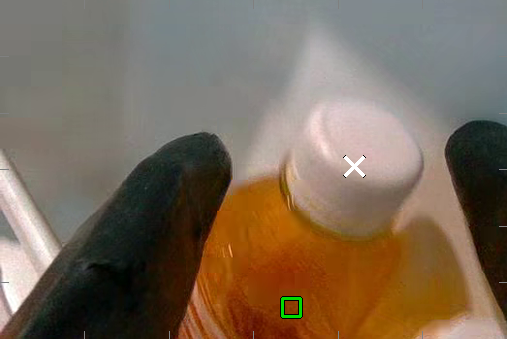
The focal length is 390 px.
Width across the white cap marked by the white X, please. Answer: 0.028 metres
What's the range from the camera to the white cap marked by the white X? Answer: 0.081 metres
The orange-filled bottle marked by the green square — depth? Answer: 0.086 metres
